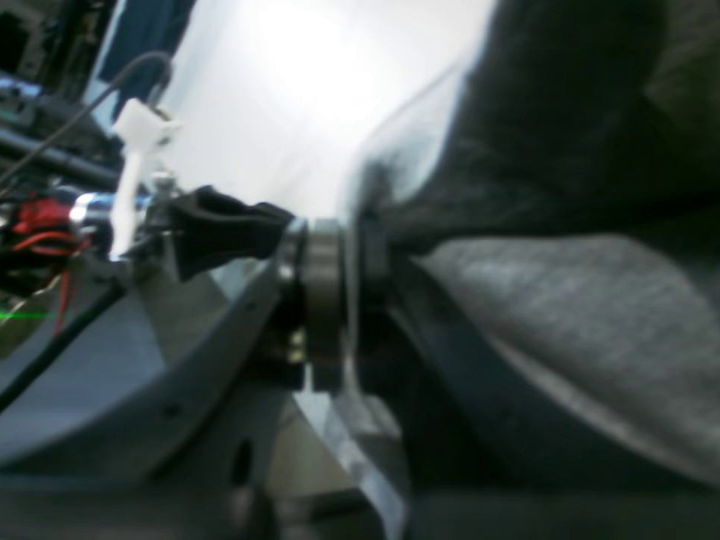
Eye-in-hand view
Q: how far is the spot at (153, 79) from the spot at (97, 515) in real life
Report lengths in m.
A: 0.866 m
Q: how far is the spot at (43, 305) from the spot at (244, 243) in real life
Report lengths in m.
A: 0.167 m
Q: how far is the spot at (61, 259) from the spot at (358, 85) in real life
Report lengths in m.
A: 0.260 m
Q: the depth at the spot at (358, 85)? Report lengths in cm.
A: Estimated at 31.7 cm.
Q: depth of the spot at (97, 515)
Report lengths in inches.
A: Looks like 1.4 in.
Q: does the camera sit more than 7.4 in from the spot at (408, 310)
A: no
